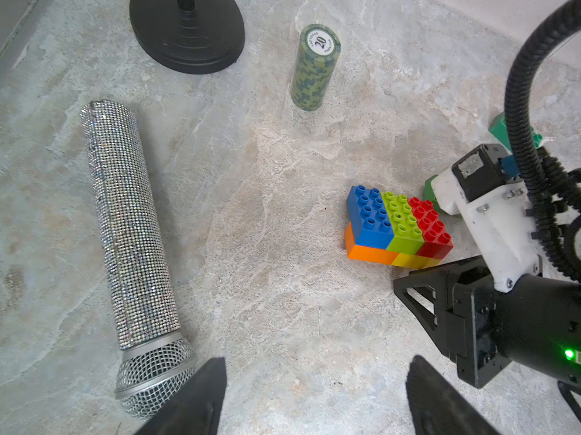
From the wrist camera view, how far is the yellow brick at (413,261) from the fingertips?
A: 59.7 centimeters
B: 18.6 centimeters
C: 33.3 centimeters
B
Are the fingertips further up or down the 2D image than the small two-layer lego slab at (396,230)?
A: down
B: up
A
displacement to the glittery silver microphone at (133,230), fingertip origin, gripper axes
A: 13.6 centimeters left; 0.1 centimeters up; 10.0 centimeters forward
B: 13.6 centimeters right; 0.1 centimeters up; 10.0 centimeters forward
A
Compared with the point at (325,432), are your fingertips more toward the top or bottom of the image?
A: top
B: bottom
A
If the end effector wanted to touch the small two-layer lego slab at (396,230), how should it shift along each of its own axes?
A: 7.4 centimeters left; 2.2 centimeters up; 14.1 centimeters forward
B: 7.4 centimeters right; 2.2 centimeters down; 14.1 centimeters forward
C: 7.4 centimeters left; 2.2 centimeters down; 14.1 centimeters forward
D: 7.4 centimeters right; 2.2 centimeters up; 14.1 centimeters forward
B
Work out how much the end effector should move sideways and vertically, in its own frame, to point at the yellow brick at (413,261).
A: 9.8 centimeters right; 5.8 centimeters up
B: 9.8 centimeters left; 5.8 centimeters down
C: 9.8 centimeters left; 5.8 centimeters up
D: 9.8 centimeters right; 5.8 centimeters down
D
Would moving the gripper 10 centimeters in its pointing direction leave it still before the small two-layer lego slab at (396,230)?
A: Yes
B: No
A
